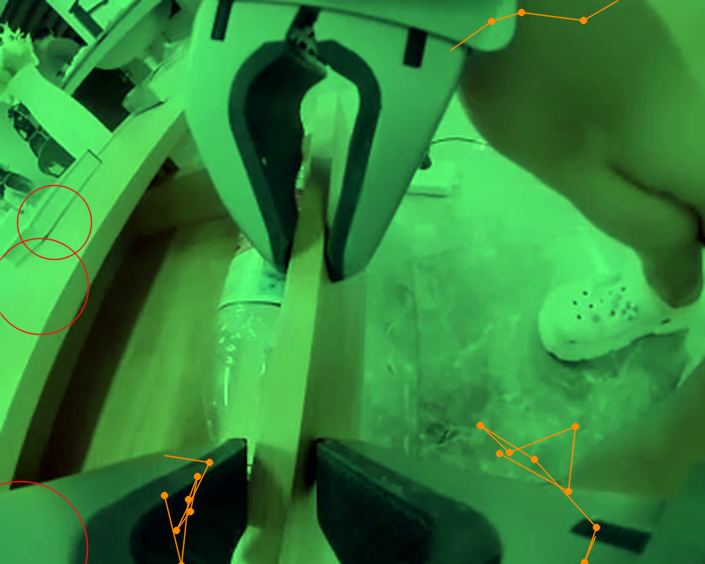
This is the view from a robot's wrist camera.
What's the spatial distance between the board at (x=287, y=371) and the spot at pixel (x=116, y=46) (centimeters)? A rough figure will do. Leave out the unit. 146
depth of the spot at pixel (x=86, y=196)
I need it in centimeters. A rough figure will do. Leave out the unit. 25
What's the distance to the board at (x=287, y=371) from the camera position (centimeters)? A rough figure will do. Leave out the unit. 11
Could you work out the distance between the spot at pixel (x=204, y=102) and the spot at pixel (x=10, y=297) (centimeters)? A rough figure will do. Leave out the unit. 36
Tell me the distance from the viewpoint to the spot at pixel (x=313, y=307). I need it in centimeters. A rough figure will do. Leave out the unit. 12
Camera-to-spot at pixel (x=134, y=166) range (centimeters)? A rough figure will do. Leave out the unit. 20
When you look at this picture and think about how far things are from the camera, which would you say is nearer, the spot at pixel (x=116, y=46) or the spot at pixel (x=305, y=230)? spot at pixel (x=305, y=230)
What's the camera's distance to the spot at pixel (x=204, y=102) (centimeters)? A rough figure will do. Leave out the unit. 9
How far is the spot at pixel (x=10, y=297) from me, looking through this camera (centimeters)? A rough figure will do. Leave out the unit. 20
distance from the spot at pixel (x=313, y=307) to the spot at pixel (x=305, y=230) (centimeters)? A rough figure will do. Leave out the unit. 4
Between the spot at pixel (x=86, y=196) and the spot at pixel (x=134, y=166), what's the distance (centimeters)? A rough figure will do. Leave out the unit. 13
